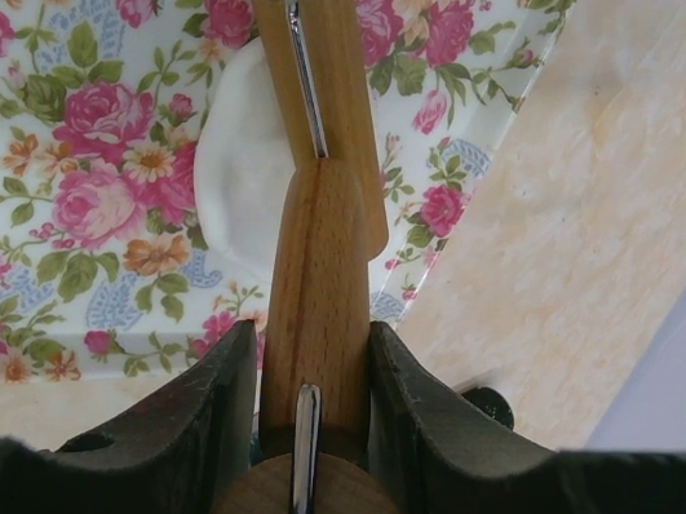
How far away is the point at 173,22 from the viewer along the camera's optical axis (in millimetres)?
169

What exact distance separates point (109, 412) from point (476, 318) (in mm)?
234

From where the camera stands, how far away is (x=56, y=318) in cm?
20.6

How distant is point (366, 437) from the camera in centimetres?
7.5

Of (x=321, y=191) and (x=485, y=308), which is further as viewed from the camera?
(x=485, y=308)

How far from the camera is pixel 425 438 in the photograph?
0.247 ft

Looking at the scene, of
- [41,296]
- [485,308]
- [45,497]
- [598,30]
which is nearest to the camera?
[45,497]

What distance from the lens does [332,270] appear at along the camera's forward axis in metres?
0.137

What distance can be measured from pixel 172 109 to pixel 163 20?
28mm

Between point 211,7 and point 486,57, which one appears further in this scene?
point 486,57

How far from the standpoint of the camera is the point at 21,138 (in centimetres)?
16.5

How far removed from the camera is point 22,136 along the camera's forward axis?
0.164 meters

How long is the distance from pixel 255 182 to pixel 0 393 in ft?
0.433

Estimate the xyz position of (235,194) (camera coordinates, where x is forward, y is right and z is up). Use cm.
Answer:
(20.7, -4.0, 2.3)

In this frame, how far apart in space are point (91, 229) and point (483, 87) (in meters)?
0.177

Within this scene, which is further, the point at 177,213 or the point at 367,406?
the point at 177,213

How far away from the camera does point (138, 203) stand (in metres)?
0.197

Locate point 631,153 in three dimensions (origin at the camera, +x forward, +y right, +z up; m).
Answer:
(0.358, 0.182, 0.066)

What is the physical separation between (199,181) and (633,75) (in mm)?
253

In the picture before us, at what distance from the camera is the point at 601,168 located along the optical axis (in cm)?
35.1

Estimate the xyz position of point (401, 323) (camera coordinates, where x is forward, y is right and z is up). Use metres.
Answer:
(0.333, 0.034, -0.039)

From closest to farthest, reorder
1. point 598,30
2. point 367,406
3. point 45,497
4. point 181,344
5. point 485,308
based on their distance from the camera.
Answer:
point 45,497, point 367,406, point 181,344, point 598,30, point 485,308

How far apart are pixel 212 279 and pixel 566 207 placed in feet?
0.765
